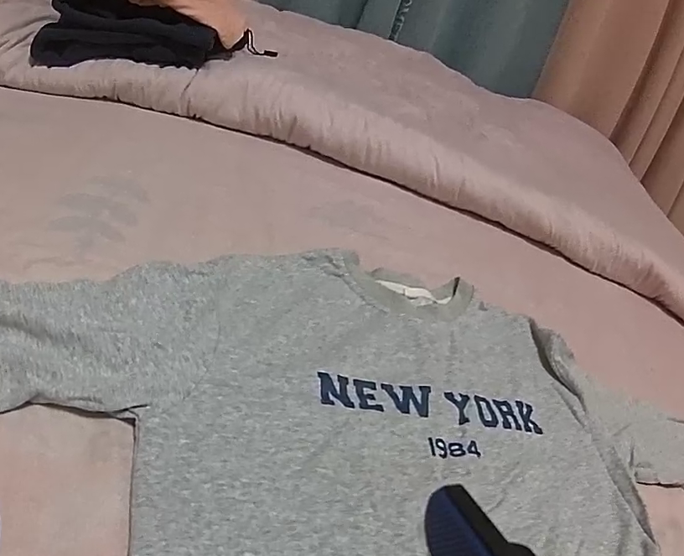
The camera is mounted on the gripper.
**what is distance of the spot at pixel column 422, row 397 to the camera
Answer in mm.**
395 mm

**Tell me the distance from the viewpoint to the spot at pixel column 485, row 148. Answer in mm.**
869 mm

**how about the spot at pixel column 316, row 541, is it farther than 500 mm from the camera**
Nope

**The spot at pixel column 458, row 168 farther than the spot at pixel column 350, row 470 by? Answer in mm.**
395 mm

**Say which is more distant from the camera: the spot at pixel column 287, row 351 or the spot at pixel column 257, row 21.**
The spot at pixel column 257, row 21

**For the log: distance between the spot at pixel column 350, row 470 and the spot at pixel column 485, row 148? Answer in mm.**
702 mm

